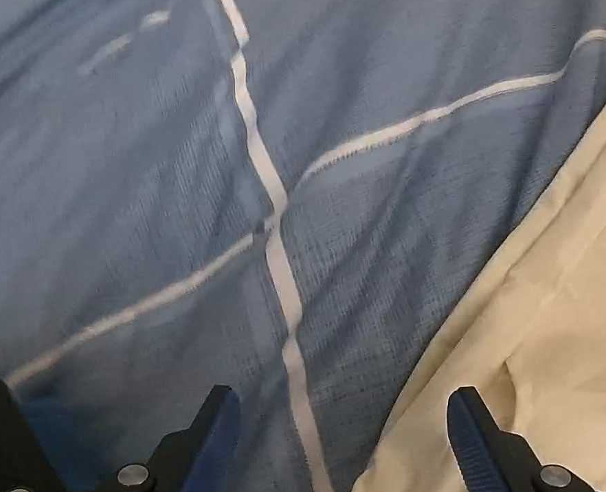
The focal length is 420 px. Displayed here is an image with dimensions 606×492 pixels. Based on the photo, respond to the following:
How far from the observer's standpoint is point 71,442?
17.8 centimetres

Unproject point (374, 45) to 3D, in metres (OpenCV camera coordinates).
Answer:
(0.035, -0.106, 0.202)

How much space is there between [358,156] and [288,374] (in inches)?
3.91

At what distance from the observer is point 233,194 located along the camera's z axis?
20.4cm

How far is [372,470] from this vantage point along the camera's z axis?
14.1 centimetres

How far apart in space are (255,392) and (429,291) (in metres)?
0.086

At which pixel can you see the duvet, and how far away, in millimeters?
[128,151], 242 millimeters

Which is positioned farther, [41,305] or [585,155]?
[41,305]

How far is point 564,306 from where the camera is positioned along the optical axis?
5.82 inches

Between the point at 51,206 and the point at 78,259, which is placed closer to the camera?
the point at 78,259

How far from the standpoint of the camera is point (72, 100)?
302 mm

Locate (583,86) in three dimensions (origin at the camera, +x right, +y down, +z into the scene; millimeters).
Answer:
(154, -95, 188)

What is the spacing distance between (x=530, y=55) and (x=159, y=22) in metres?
0.285

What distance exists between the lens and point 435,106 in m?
0.202

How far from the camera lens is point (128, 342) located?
20.3 centimetres

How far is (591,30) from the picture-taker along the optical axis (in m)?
0.195

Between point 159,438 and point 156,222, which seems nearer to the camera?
point 159,438

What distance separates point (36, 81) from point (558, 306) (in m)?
0.468
